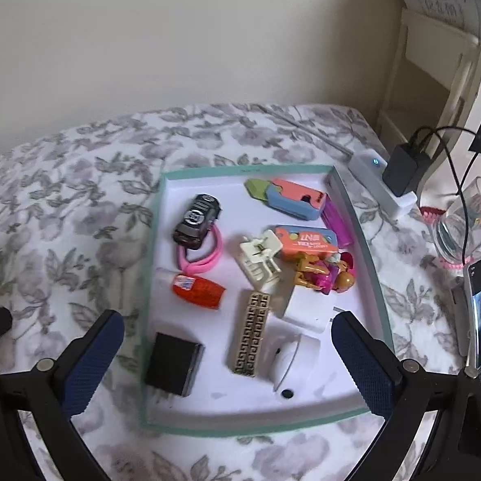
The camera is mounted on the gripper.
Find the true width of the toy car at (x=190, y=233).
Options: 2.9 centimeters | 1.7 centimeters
2.9 centimeters
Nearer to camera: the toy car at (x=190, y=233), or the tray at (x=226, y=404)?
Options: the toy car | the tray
the tray
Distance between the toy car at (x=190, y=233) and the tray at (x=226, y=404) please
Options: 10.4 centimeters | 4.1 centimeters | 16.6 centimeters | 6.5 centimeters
16.6 centimeters
